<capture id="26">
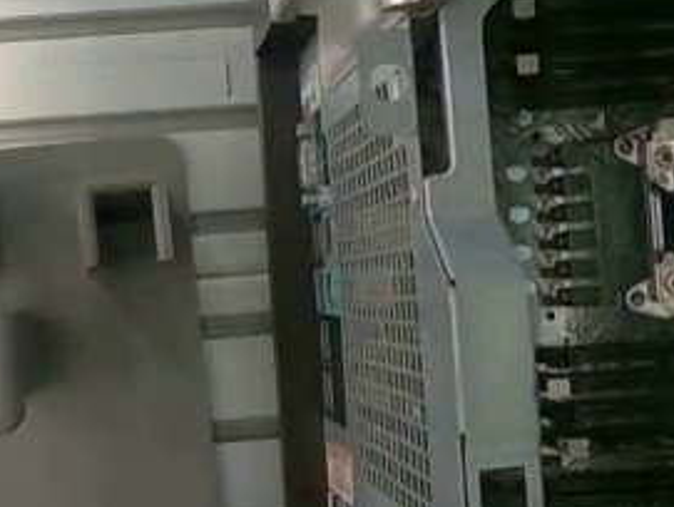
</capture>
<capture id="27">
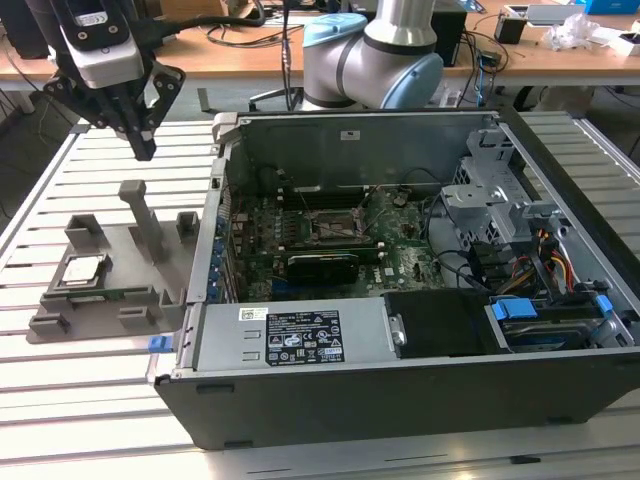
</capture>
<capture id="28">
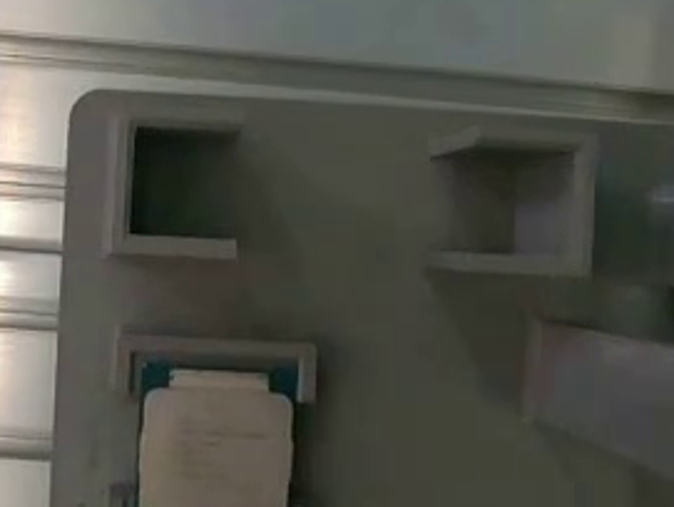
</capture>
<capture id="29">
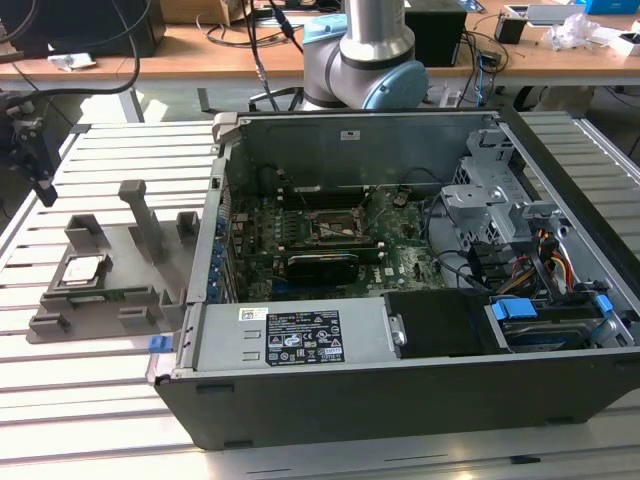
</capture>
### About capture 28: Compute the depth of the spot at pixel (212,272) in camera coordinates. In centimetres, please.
29.1

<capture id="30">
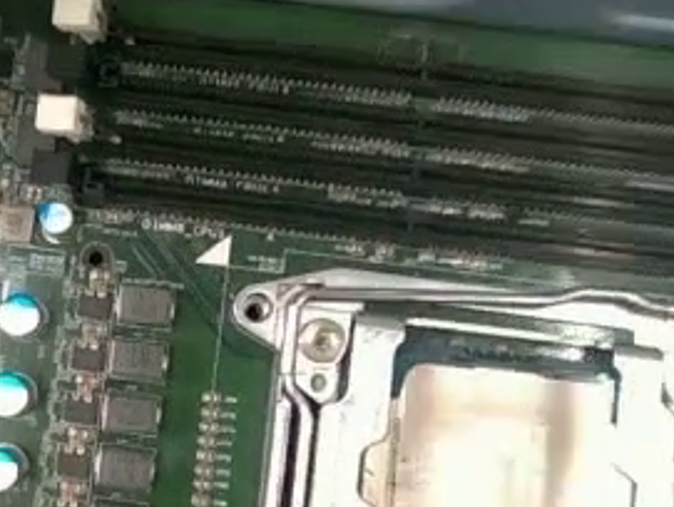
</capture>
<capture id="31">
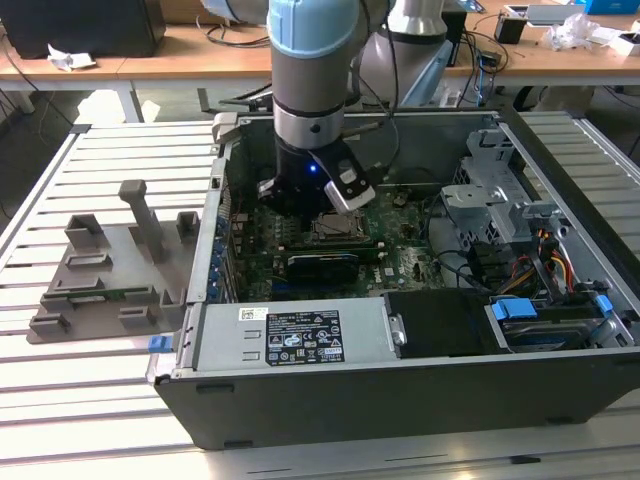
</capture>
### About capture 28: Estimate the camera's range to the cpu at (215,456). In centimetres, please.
27.8

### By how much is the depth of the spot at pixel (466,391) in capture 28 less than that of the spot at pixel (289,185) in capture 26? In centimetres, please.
5.3

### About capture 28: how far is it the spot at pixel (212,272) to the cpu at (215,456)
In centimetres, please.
5.4

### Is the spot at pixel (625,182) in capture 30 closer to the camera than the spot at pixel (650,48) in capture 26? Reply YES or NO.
YES.

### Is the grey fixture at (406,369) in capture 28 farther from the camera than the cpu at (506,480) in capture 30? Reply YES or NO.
YES.

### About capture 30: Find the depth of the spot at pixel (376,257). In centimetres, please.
19.9

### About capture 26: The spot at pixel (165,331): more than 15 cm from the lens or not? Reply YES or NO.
YES.

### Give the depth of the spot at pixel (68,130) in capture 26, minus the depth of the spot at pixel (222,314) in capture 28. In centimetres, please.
7.3

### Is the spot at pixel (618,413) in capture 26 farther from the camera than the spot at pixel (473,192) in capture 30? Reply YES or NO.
YES.

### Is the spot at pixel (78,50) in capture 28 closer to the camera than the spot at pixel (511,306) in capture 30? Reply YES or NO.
NO.

